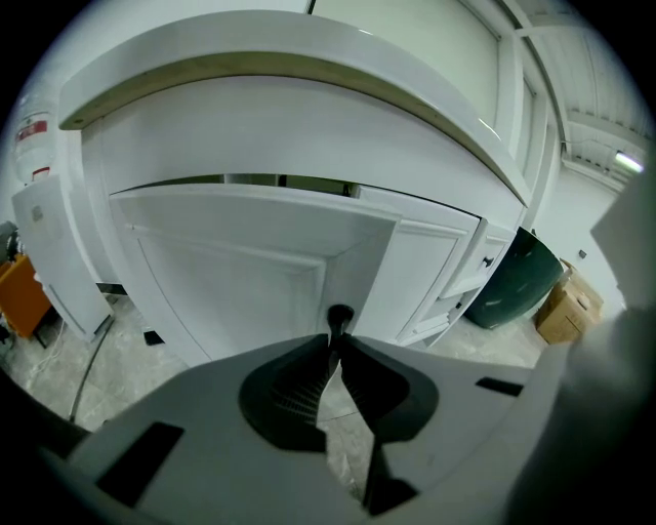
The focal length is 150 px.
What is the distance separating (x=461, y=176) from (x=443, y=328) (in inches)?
25.72

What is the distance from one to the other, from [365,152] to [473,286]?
1.679 ft

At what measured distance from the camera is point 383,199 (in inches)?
6.65

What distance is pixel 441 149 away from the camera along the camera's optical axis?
143 millimetres

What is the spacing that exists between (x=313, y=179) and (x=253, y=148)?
0.205 feet

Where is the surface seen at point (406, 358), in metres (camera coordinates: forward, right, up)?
(0.064, 0.037, -0.048)

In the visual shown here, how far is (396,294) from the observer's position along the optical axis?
0.289m

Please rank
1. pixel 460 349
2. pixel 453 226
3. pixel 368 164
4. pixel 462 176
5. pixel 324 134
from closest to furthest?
pixel 324 134 → pixel 368 164 → pixel 462 176 → pixel 453 226 → pixel 460 349

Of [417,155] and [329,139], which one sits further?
[417,155]

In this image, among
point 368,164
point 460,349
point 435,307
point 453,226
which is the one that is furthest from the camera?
point 460,349

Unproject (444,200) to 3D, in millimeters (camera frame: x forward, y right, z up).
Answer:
(191, 168, 89)

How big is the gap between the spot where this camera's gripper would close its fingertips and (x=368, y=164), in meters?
0.158

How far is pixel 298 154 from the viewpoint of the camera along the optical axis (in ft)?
0.398

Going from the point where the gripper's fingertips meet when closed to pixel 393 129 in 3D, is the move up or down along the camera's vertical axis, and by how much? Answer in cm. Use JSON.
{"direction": "up", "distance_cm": 18.7}

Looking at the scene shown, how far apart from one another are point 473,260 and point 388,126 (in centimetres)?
35.9

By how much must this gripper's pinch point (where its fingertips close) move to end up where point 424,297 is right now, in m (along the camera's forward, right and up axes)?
(0.228, 0.220, -0.038)

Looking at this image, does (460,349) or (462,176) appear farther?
(460,349)

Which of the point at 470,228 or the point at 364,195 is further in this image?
the point at 470,228

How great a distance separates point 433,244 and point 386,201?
0.135m

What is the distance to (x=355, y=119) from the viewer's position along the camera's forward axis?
4.42 inches

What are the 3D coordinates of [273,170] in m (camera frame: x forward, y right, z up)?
(0.124, -0.052, 0.082)

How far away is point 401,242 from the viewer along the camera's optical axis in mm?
215

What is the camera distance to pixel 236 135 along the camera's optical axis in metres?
0.097

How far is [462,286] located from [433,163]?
1.197 ft

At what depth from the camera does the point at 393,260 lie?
0.762 feet

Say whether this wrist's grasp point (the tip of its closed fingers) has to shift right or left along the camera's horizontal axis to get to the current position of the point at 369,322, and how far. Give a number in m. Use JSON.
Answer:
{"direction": "right", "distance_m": 0.076}

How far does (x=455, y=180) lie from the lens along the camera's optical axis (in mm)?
175
